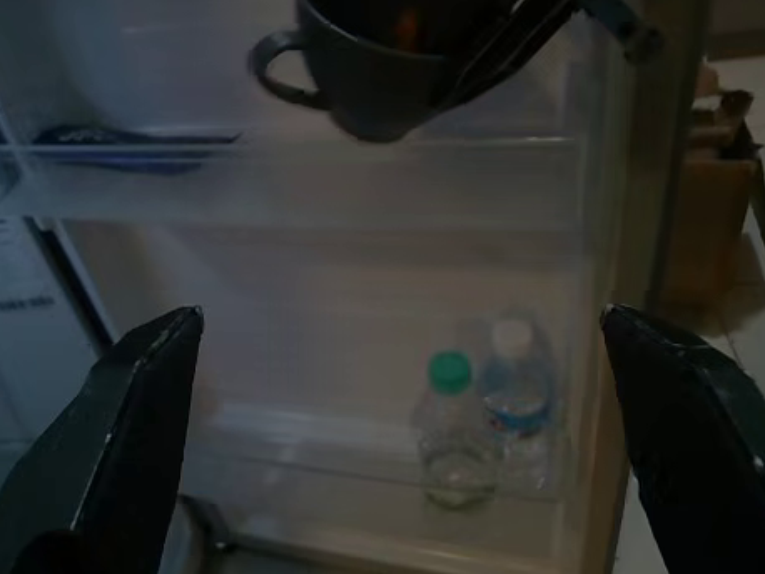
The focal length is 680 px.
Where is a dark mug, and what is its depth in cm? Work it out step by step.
Pixel: (374, 9)
Endpoints: (297, 1), (441, 74)
Size in pixels = √((441 - 297)² + (74 - 1)²) = 161 px
Real size ≈ 6.6 cm
Depth = focal length · real size / size in pixels = 680 · 6.6 / 161 = 27.9 cm
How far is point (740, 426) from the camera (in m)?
0.07
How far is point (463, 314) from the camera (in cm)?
46.8
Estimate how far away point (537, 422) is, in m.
0.50
